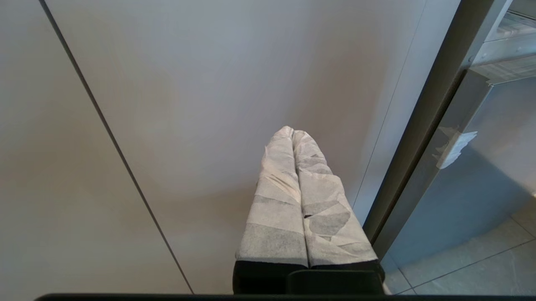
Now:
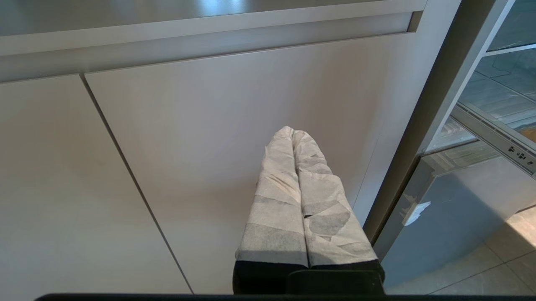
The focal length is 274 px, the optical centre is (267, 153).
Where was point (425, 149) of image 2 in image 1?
[472, 61]
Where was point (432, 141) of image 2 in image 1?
[481, 49]
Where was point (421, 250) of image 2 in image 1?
[449, 213]
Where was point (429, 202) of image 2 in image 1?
[475, 132]
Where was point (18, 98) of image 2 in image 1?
out of view
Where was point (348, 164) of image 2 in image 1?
[375, 74]
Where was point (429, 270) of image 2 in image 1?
[452, 245]
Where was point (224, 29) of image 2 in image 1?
out of view
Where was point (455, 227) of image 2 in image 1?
[493, 183]
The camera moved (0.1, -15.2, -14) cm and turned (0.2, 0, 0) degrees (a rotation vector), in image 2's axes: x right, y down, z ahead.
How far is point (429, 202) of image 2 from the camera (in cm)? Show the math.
In image 1: (475, 132)
Lens distortion: small
Corrected for the turn = (475, 132) rotated by (-0.2, 0, 0) degrees = (475, 133)
Disparity in y = 133 - 202 = -69 px
Pixels from centre = 133 - 153 = -20 px
Depth = (focal length · move down - pixels from centre · move ahead) / disparity = (274 · (-15.2) - (-20) · (-14)) / (-69) = (-4164.8 - 280) / (-69) = -4444.8 / (-69) = 64.4 cm
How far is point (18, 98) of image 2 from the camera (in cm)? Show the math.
In image 1: out of view, so can't triangulate
Estimated depth ≈ 29.5 cm
